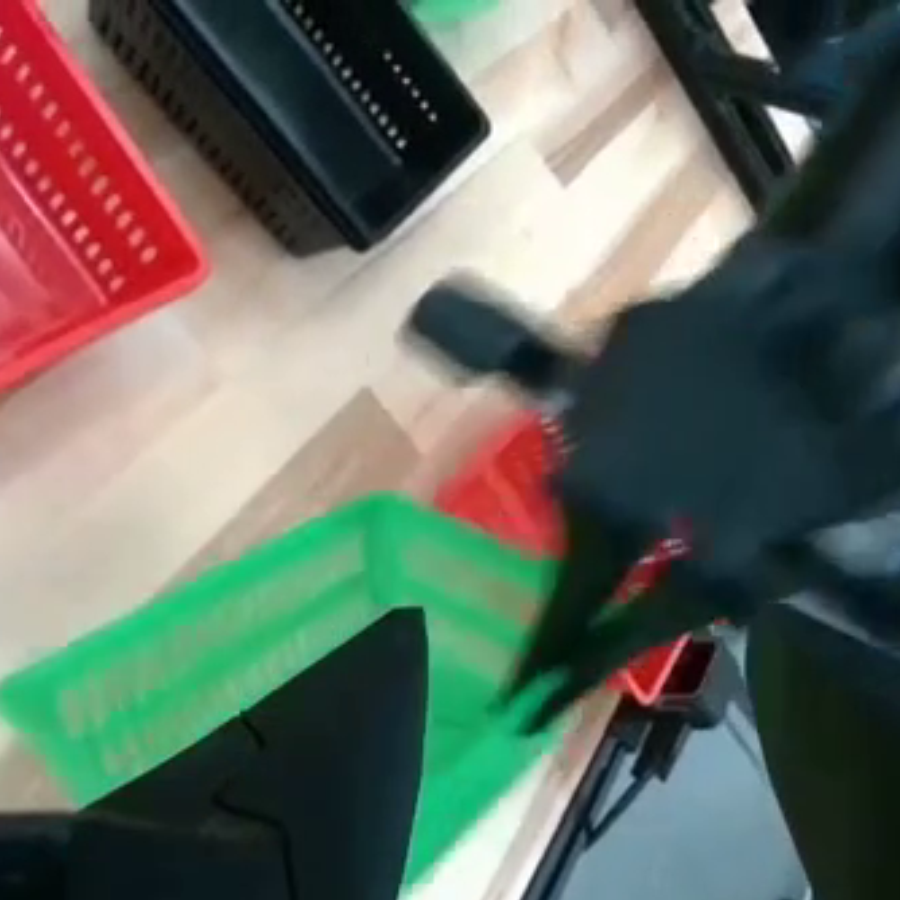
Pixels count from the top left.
> How far does the hand have to reach forward to get level with the black basket located at 311,90?
1: 0.375m 2: 0.581m
1: 0.375m
> For the next grasp on the black basket located at 311,90, shift left or shift right?
1: left 2: right
1: left
> End effector frame, image vertical: up or down toward the black basket located at 311,90?
1: down 2: up
2: up
